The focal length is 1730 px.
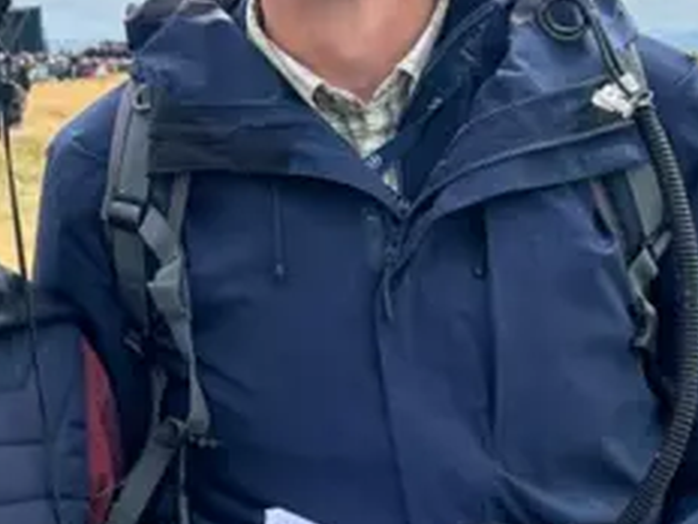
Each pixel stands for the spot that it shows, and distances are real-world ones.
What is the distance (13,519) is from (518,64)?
3.62 ft

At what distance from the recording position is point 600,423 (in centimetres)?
291

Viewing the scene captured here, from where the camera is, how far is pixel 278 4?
9.95 feet

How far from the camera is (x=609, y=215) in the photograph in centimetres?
290

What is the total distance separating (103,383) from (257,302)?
0.32 meters

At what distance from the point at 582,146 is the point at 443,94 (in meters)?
0.26

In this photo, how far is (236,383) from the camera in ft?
9.67

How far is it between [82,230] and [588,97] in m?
0.94

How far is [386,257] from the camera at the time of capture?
9.39ft

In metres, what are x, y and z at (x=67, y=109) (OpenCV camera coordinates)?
(-8.10, -4.39, 49.35)

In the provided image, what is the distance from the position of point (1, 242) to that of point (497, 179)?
19.7 meters

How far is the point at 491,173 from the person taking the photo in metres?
2.80

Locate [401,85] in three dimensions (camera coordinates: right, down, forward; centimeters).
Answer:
(9, -30, 300)

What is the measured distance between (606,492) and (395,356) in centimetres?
43

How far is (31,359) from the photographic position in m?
2.83

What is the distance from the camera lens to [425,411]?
9.33 ft

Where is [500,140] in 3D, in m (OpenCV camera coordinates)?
(0.24, -0.20, 2.81)

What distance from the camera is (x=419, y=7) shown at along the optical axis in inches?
120
